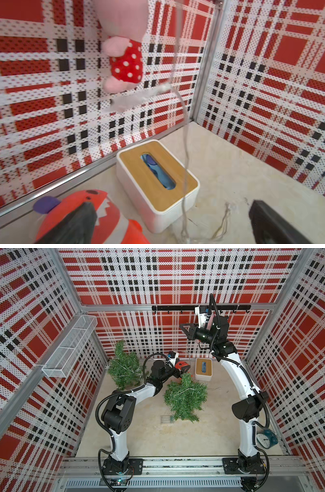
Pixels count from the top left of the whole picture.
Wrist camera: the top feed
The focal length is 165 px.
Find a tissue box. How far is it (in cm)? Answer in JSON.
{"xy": [138, 165], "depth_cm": 37.8}
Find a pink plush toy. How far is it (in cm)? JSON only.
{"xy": [122, 22], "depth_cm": 25.2}
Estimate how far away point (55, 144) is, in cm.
37.3
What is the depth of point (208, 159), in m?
0.53
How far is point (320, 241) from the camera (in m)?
0.36
